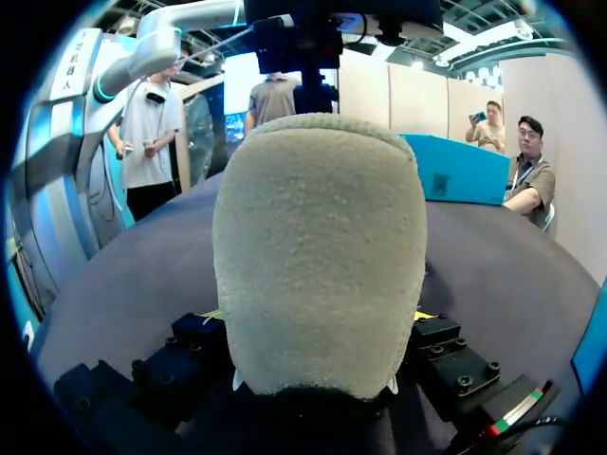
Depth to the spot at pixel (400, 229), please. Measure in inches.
Approx. 2.0 in
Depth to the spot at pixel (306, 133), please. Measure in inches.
Approx. 2.0 in
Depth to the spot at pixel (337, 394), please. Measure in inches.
Approx. 1.7 in
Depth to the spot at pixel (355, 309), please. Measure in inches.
Approx. 1.9 in
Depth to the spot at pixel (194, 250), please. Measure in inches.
Approx. 8.7 in
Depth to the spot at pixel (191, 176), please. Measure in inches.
Approx. 85.4 in
